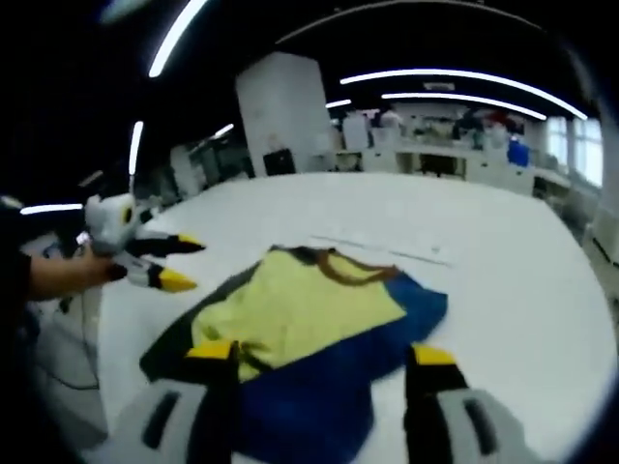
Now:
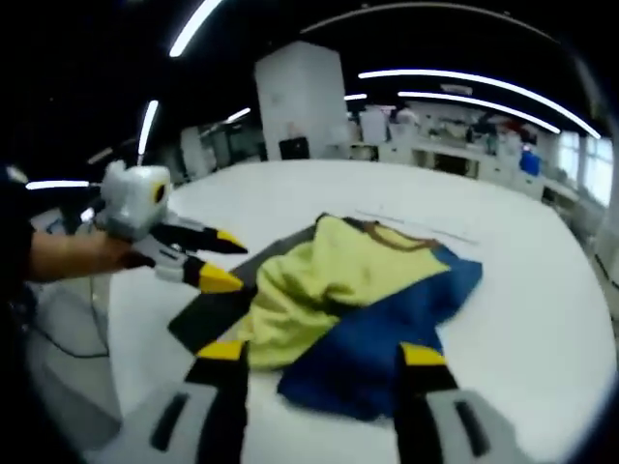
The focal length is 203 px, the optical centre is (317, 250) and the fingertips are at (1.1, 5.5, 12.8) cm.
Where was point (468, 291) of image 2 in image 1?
[429, 329]
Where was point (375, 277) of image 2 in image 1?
[312, 325]
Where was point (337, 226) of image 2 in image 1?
[280, 262]
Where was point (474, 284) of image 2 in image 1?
[436, 321]
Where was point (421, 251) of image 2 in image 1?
[374, 285]
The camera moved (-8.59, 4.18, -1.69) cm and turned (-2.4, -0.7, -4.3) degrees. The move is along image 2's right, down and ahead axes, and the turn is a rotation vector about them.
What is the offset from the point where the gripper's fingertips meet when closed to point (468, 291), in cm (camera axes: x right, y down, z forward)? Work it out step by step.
In image 1: (429, 329)
Lens distortion: too large to triangulate
Depth by eye ≈ 20.2 cm
Right of the camera ≈ 19.1 cm
Down from the camera ≈ 5.2 cm
From the fingertips = (right, down, depth) - fingertips = (19.1, 5.2, 20.2) - (1.1, 5.5, 12.8) = (18.0, -0.3, 7.4) cm
Between the fingers? no
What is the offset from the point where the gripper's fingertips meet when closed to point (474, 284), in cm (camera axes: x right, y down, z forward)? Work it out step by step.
In image 1: (436, 321)
Lens distortion: too large to triangulate
Depth by eye ≈ 21.2 cm
Right of the camera ≈ 21.1 cm
Down from the camera ≈ 4.6 cm
From the fingertips = (right, down, depth) - fingertips = (21.1, 4.6, 21.2) - (1.1, 5.5, 12.8) = (20.0, -0.9, 8.4) cm
Between the fingers? no
